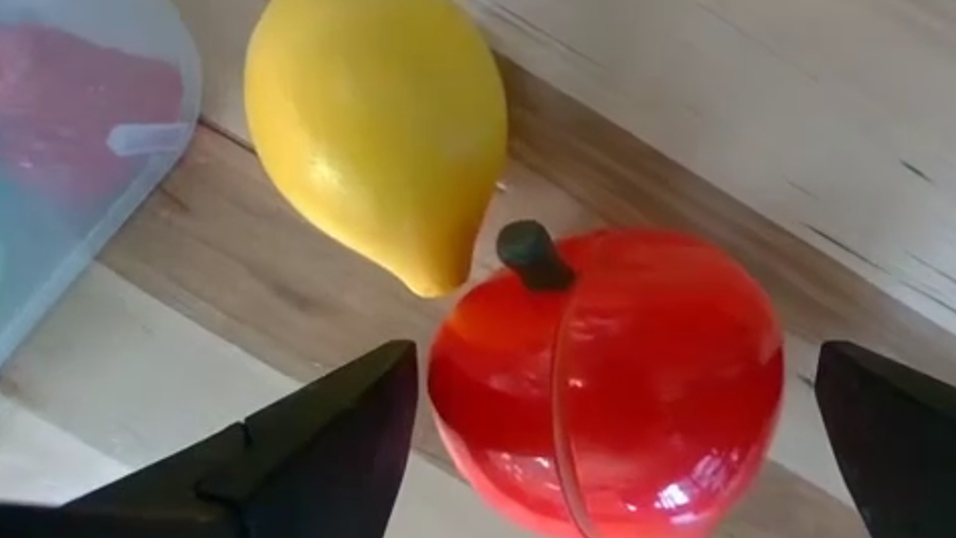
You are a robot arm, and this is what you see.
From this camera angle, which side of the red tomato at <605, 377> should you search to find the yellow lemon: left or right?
left

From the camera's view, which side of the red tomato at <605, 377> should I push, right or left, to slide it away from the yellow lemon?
left

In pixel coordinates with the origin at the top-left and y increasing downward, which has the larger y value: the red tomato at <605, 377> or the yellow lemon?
the red tomato

